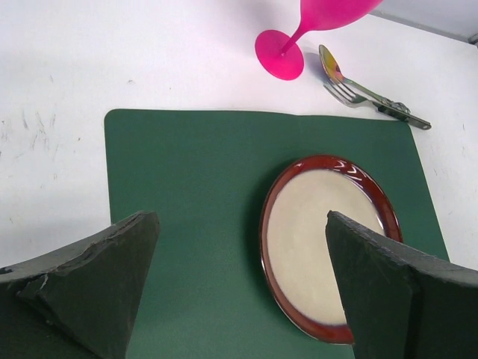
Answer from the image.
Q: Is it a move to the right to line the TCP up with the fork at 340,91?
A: Yes
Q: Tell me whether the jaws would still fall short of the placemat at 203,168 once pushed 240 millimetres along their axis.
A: No
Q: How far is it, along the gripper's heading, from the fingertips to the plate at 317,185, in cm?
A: 13.7 centimetres
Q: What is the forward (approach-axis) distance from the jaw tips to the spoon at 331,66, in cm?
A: 30.0 centimetres
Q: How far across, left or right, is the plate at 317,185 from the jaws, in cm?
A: 9.0 centimetres right
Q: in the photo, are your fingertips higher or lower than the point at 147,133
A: Lower
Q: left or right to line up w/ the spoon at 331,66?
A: Right
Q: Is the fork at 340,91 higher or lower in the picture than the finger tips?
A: Higher
